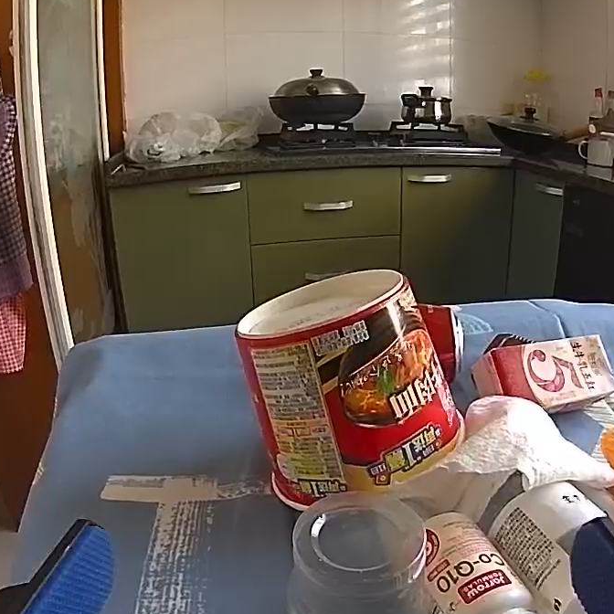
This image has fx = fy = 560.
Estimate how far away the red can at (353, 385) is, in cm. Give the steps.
True size ≈ 10.9 cm
Opposite edges: (255, 410), (440, 364)
Size in pixels = √((440 − 255)² + (410 − 364)²) = 191 px
Distance = focal length × true size ÷ size in pixels = 560 × 10.9 ÷ 191 = 32.0 cm
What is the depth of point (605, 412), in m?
0.435
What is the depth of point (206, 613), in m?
0.270
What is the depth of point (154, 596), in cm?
27.8
